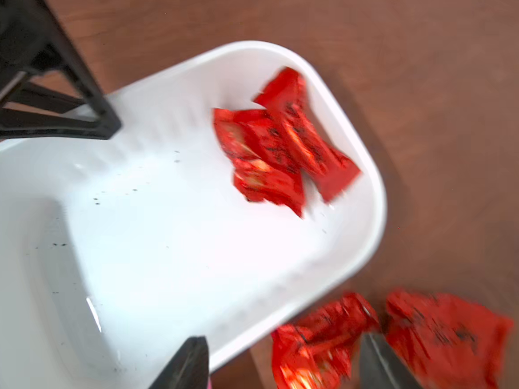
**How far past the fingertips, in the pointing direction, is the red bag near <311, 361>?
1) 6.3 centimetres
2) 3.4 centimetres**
1) 6.3 centimetres

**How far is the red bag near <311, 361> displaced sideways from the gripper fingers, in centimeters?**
Right by 1.4 centimetres.

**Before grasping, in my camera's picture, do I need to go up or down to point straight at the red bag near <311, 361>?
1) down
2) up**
1) down

